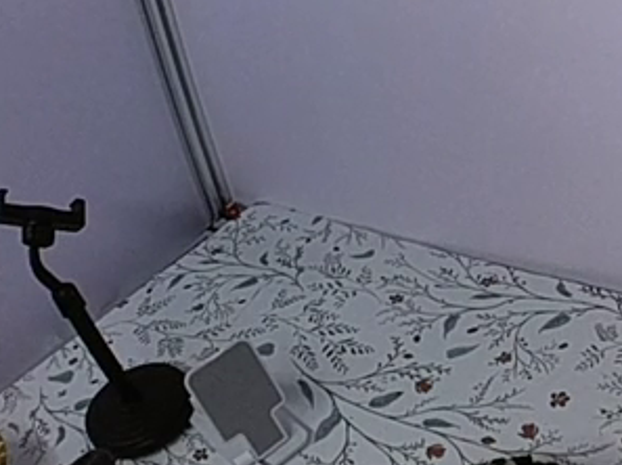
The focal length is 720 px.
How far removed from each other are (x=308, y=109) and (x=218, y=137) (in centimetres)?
19.0

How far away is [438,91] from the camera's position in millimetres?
647

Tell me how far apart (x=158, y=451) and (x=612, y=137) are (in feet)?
1.569

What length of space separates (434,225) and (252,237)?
0.238m

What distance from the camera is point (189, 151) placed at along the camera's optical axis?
95.4 cm

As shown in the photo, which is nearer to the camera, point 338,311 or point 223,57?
point 338,311

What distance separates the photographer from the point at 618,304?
61.2 centimetres

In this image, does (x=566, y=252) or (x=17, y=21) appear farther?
(x=17, y=21)

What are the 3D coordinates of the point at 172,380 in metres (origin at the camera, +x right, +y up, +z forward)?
(-0.132, -0.140, 0.662)

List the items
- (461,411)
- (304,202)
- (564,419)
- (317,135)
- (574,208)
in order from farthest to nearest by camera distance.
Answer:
1. (304,202)
2. (317,135)
3. (574,208)
4. (461,411)
5. (564,419)

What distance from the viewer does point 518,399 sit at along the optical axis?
55.9 cm

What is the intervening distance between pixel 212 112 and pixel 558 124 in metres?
0.477

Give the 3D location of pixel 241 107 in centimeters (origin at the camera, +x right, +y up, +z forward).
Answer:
(-8.6, 15.1, 86.5)

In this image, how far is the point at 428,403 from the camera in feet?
1.917

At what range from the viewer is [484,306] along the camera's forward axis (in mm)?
664

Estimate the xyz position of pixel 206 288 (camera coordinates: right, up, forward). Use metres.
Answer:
(-0.119, -0.064, 0.812)

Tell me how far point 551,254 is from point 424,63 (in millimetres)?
223

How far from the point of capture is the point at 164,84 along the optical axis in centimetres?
90.3

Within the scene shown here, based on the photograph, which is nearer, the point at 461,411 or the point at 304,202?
the point at 461,411

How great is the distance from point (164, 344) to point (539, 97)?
450 mm

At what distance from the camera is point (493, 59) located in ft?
1.929

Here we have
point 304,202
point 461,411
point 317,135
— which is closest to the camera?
point 461,411

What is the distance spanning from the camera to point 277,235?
0.867 meters
